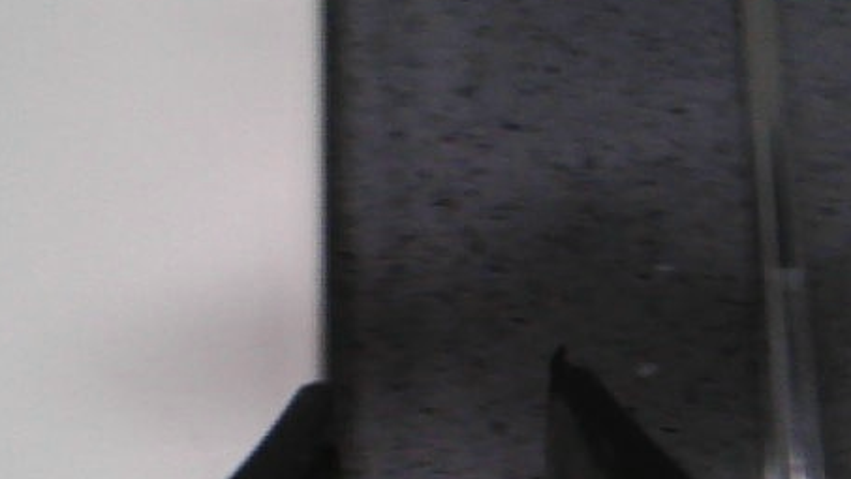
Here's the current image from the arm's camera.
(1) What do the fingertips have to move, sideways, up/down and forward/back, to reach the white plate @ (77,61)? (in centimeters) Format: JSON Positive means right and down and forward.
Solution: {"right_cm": -8.8, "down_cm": -2.2, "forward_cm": 12.2}
